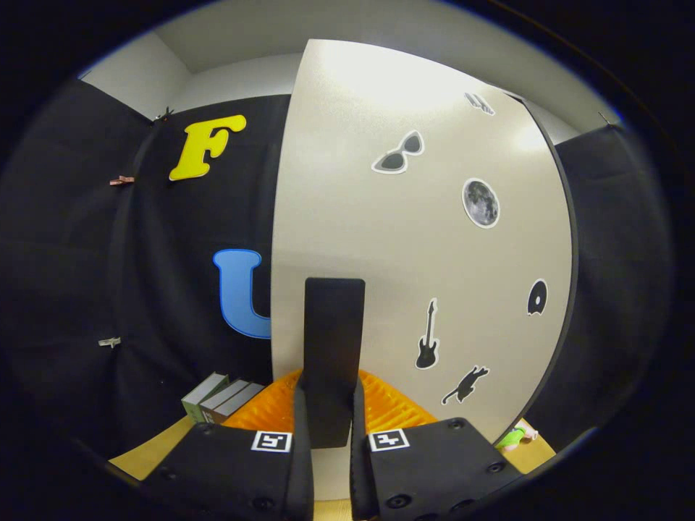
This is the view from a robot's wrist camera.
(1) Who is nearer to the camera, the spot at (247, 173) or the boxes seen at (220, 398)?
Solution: the boxes seen at (220, 398)
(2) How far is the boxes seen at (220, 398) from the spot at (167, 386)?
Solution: about 56.8 cm
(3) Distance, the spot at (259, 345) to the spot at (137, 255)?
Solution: about 59.0 cm
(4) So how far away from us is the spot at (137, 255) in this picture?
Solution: about 60.6 cm
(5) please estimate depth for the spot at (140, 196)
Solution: about 60.5 cm
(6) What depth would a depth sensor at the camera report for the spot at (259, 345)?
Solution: about 65.0 cm
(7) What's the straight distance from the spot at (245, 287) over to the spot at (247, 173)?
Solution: about 41.8 cm
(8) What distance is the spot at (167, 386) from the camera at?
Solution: about 60.4 cm
